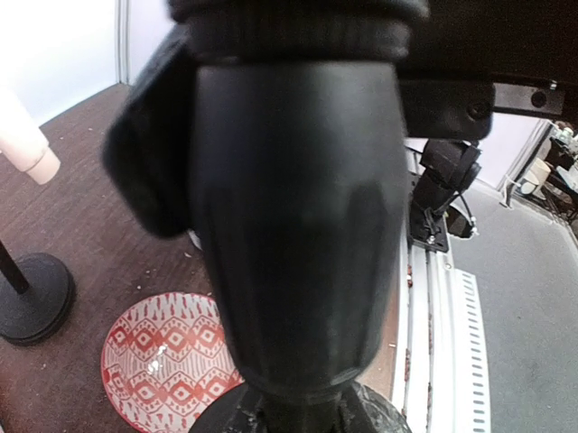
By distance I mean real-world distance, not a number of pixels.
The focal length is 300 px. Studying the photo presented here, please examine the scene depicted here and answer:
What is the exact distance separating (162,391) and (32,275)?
0.185 metres

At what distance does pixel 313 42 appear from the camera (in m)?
0.031

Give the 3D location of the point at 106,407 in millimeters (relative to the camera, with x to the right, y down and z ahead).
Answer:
(-161, 153, 190)

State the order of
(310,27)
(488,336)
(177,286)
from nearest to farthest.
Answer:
(310,27)
(177,286)
(488,336)

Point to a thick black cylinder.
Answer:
(298, 225)

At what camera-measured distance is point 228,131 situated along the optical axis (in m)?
0.035

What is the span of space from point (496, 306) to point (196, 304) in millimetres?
393

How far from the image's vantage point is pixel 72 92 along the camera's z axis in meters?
0.524

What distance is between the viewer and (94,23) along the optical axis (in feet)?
1.603

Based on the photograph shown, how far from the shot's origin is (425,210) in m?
0.456

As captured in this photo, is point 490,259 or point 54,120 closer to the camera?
point 490,259

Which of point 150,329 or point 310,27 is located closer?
point 310,27

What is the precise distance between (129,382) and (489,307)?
0.435 meters

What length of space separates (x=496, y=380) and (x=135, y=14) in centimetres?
100.0

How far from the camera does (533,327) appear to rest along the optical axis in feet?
1.131

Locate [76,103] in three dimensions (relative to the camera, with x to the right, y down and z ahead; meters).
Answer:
(-0.514, -0.285, 0.542)

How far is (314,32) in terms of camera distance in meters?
0.031

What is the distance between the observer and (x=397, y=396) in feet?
0.837
